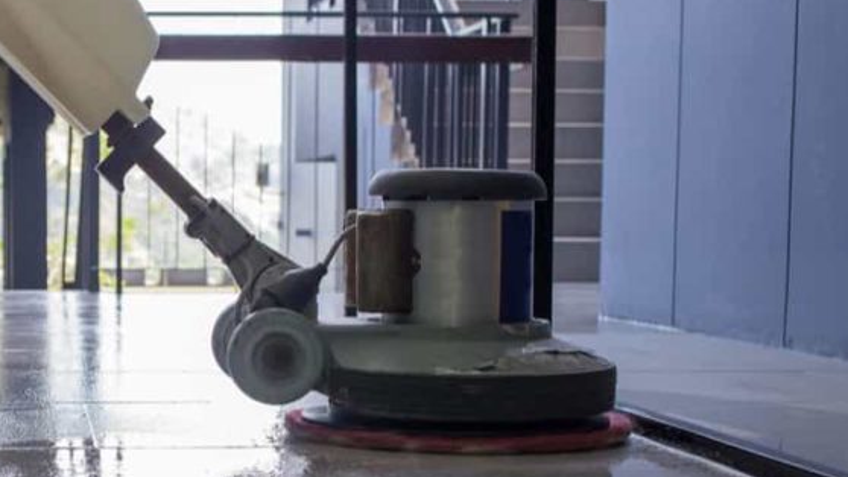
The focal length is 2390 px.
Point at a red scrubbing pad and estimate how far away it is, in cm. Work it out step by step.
Position in the image: (461, 439)
Edges: (291, 433), (626, 439)
Apparent span = √((626 - 291)² + (439 - 433)²) = 335 px
Real span ≈ 44.2 cm
Depth = focal length × real span / apparent span = 2390 × 44.2 / 335 = 315.3 cm
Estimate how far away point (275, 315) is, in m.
3.17
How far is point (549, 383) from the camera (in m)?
3.13
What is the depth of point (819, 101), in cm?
413.3
